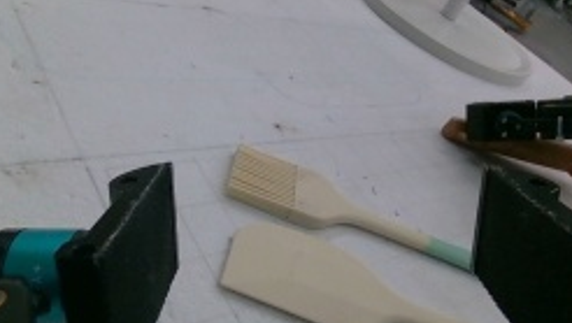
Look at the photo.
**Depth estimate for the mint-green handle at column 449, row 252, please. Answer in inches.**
I'd say 9.3 in.

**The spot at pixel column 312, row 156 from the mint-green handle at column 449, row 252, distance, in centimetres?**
It comes to 8.0 cm.

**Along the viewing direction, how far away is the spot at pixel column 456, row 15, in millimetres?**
The depth is 534 mm.

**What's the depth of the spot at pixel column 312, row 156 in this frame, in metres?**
Its depth is about 0.257 m.

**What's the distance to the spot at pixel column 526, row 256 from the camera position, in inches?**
About 3.3 in.

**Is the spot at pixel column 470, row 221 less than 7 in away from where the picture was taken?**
No.

